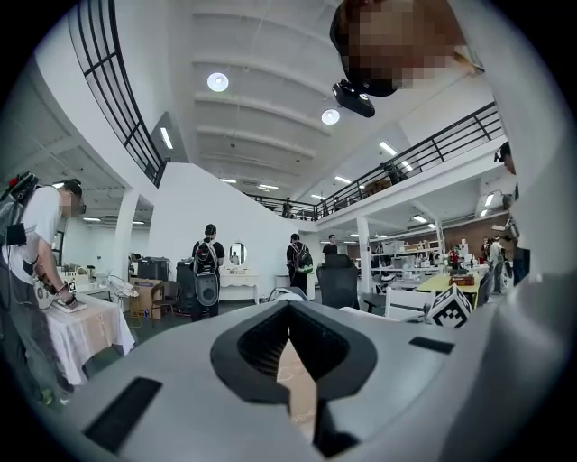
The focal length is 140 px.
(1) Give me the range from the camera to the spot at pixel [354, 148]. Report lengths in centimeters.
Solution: Roughly 419.8 cm.
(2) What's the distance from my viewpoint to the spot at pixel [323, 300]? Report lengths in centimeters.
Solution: Roughly 142.2 cm.
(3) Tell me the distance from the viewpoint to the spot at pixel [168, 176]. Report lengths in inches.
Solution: Roughly 111.2 in.
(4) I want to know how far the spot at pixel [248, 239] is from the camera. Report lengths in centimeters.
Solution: Roughly 339.9 cm.
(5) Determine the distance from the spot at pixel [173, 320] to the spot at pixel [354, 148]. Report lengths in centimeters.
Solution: Roughly 684.0 cm.
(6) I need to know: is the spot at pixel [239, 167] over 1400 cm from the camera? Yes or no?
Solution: No.
